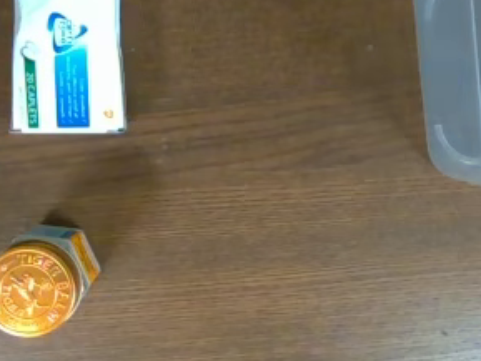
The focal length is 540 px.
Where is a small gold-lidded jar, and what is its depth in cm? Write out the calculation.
Pixel: (42, 273)
Opposite edges: (9, 249), (72, 312)
Apparent size = sqrt((72 - 9)^2 + (312 - 249)^2) = 89 px
True size ≈ 3.7 cm
Distance from the camera = focal length * true size / apparent size = 540 * 3.7 / 89 = 22.4 cm
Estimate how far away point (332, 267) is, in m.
0.287
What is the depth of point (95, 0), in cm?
23.8
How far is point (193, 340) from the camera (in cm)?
28.3
